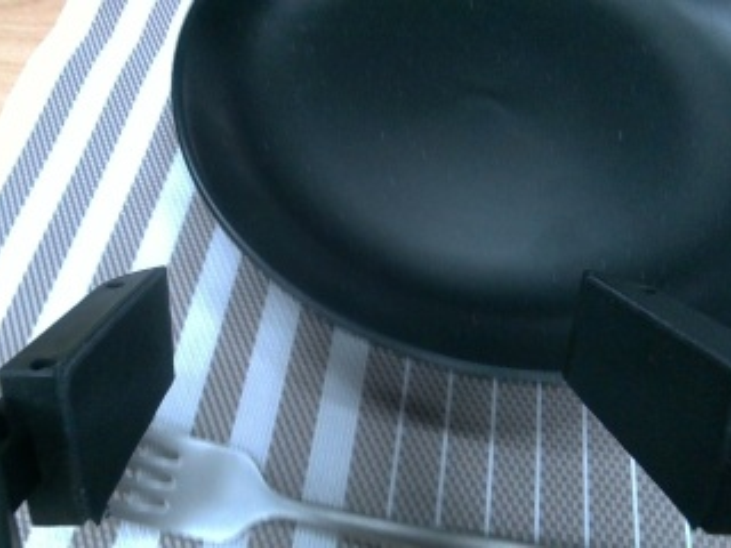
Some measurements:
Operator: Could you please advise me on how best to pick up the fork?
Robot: Grip it by the handle
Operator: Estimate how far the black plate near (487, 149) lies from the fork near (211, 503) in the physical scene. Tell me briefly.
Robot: About 140 mm.
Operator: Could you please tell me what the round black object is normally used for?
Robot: Serving food
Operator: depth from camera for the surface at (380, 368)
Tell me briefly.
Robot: Maybe 145 mm.
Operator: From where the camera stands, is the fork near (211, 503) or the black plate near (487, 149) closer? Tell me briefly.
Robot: the fork
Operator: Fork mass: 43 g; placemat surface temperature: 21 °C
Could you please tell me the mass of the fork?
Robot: 43 g
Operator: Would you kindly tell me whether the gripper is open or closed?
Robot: Open
